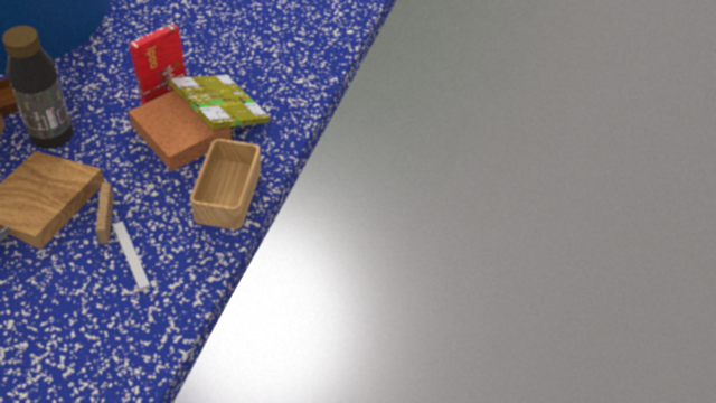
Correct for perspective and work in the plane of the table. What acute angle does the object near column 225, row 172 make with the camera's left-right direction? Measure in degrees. 80 deg
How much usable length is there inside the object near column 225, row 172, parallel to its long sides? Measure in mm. 78 millimeters
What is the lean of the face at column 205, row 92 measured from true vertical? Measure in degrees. 65 deg
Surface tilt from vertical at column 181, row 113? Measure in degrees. 90 deg
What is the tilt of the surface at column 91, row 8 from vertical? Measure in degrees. 3 deg
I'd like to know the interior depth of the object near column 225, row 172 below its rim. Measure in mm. 27 millimeters
